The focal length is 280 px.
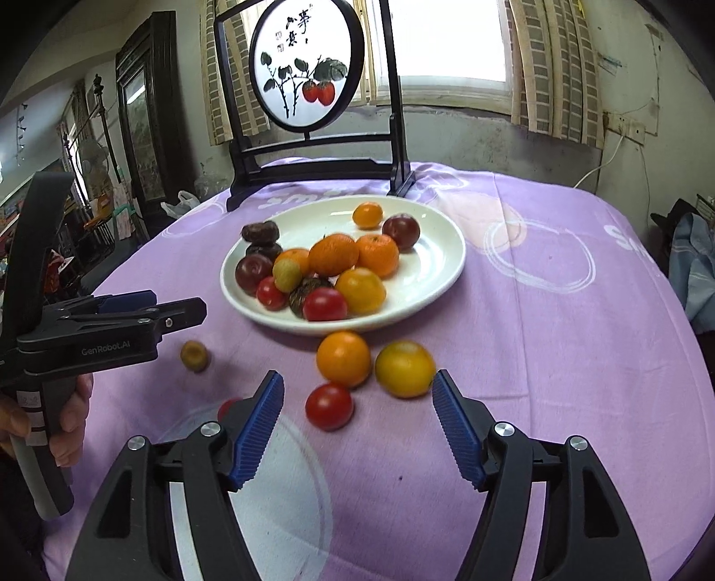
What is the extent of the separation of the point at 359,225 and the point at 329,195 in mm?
155

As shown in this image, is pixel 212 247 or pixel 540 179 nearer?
pixel 212 247

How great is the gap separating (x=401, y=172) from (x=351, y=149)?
0.744m

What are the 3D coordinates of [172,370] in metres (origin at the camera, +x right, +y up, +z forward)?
(-0.176, -0.062, 0.211)

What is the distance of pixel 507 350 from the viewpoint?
192mm

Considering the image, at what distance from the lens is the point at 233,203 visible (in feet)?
1.668

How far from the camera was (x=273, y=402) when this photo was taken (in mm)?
99

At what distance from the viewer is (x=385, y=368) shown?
0.171m

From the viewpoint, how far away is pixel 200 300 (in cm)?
16.6

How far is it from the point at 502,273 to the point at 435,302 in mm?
86

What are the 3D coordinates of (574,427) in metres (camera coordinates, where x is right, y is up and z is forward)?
(0.148, -0.084, 0.131)

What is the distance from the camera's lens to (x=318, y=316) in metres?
0.195

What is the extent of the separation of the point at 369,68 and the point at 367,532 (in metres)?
1.220

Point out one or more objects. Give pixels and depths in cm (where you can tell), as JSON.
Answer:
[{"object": "white plate", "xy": [440, 250], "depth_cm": 28.1}, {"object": "red tomato", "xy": [329, 406], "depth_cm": 15.6}, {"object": "yellow-green fruit", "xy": [404, 368], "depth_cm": 16.5}, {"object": "small brown fruit", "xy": [194, 355], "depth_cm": 20.2}, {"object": "round painted screen", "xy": [306, 67]}]

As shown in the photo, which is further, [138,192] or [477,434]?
[138,192]

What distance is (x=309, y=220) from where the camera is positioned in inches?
14.33

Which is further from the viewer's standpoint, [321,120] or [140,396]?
[321,120]

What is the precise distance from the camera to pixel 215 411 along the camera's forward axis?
181 millimetres
